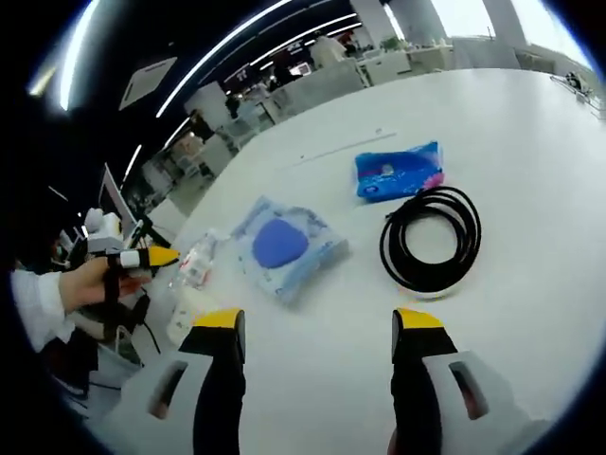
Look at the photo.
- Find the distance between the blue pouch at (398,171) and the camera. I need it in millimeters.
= 263
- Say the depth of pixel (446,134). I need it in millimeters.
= 284
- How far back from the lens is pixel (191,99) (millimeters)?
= 3885
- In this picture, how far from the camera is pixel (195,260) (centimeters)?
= 31.3
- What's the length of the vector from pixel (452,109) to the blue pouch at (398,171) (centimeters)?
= 29.0
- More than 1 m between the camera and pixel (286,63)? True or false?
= true
